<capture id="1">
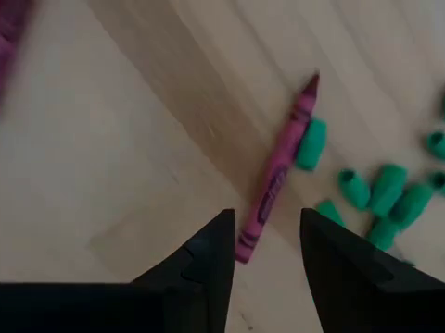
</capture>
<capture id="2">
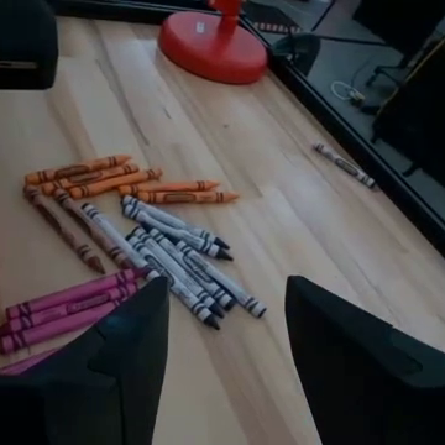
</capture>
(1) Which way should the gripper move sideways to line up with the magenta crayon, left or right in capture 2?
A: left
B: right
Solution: A
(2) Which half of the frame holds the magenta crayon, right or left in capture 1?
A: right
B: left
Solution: A
